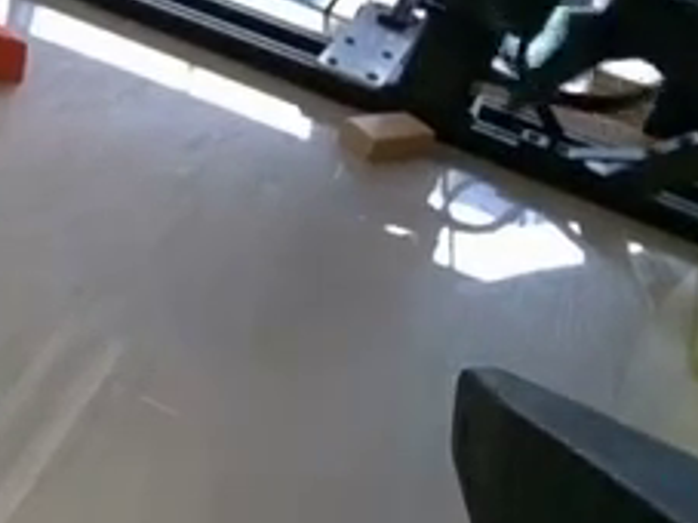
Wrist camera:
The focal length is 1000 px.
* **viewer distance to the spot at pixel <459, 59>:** 71.8 cm
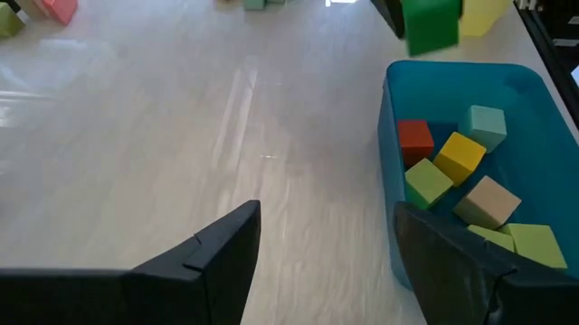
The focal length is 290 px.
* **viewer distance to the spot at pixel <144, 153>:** 29.0 cm
